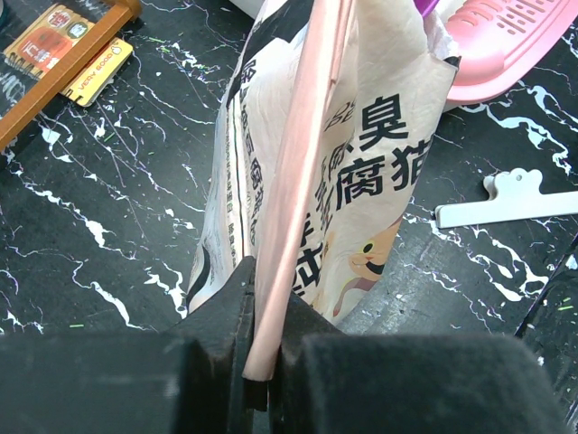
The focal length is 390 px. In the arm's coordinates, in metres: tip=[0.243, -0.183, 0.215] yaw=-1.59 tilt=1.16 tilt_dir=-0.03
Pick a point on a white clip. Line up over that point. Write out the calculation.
White clip: at (516, 202)
Spot straight below the gripper: (259, 267)
Error right in the picture ≈ 0.234 m
Error up in the picture ≈ 0.089 m
Picture right, in the arm's axes = (cos(yaw), sin(yaw)) = (cos(-1.59), sin(-1.59)) = (-0.019, -1.000)
Picture up, in the arm's axes = (-sin(yaw), cos(yaw)) = (1.000, -0.019)
Move = error right · picture right + error up · picture up = 0.234 · (-0.019, -1.000) + 0.089 · (1.000, -0.019) = (0.085, -0.236) m
Goal = tip + move = (0.243, -0.183) + (0.085, -0.236) = (0.328, -0.419) m
Length of the move = √(0.085² + (-0.236)²) = 0.251 m
Lined up before moving (within 0.02 m)? 0.251 ≥ 0.02, so no
